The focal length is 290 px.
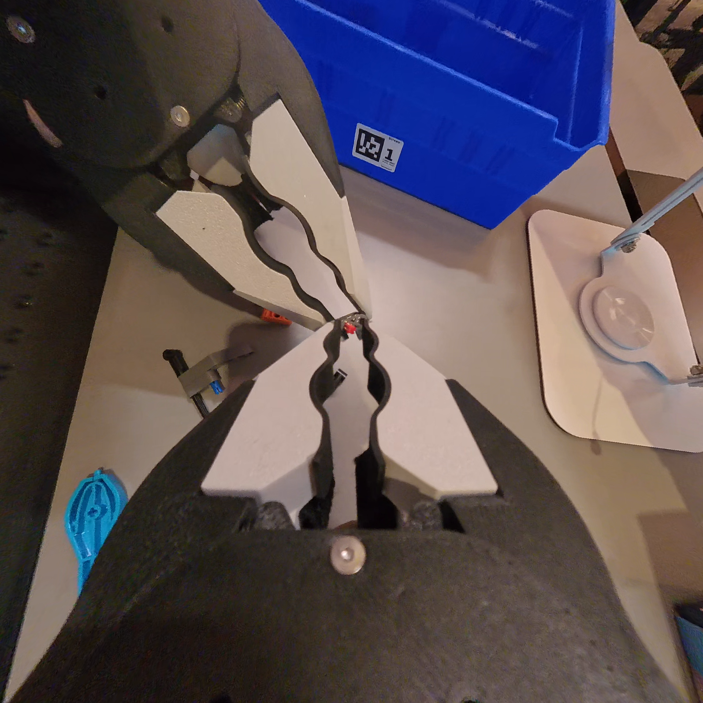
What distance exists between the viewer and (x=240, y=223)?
4.90 inches

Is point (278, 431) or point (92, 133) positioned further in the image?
point (92, 133)

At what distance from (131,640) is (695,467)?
39.1 centimetres

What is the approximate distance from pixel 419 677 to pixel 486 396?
0.222 meters

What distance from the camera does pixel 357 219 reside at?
0.864 ft

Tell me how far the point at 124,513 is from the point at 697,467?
0.397 metres

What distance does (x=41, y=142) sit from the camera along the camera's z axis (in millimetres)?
201

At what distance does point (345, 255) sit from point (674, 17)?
7.899 ft

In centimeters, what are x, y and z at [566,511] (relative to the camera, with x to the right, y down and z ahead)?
(4.4, 3.3, 6.0)

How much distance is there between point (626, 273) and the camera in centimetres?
29.5

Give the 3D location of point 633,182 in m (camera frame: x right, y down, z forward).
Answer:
(0.334, -0.200, 0.350)

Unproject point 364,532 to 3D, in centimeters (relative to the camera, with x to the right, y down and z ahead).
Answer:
(0.2, 3.2, 5.3)

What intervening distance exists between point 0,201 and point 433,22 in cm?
41.1

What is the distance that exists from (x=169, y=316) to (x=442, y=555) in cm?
22.2

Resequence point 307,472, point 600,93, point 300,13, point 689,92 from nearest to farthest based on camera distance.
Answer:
1. point 307,472
2. point 300,13
3. point 600,93
4. point 689,92

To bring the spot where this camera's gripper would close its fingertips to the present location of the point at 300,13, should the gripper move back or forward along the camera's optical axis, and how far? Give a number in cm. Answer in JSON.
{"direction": "forward", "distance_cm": 2.5}

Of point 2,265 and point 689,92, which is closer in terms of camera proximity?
point 2,265

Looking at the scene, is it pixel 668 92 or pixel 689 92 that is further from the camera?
pixel 689 92

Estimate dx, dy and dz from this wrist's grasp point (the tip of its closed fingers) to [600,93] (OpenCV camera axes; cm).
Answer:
(17.6, -16.8, 5.6)

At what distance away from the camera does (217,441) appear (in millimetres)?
73

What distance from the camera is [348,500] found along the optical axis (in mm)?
196

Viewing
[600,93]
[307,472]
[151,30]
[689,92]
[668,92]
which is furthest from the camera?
[689,92]

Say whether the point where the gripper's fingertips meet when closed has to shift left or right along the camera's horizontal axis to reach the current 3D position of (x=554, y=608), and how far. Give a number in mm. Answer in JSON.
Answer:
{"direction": "right", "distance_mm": 30}

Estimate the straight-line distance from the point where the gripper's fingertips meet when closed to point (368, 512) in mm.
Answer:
130

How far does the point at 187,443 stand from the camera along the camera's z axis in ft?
0.239

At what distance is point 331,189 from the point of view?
0.127 m

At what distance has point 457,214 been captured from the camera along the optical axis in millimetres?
283
